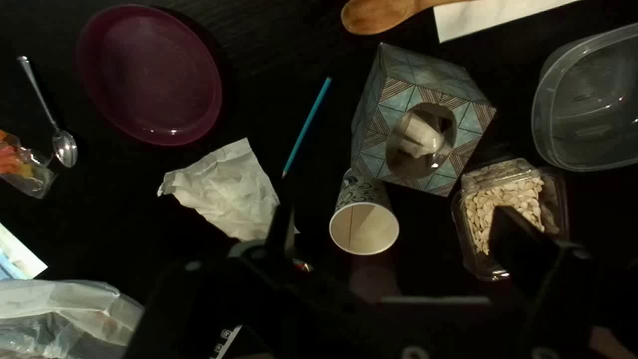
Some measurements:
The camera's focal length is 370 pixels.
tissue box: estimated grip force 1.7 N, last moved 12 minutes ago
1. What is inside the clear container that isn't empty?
pale seeds or flakes
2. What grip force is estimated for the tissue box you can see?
The estimated grip force for the tissue box is 1.7 N.
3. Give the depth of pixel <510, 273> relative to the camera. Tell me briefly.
Depth: 5.6 inches.
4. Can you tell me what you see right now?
I see a dark surface from above with a purple plate, a metal spoon, a teal pencil, a crumpled white napkin, a patterned tissue box, a paper cup, part of a wooden utensil and clear plastic containers, one of them holding pale seeds or flakes.
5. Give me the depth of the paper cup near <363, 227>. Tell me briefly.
Estimated at 20.7 inches.
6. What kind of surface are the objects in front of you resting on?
a dark, blackish surface
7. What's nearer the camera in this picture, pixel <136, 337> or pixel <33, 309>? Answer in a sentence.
Pixel <136, 337> is closest.
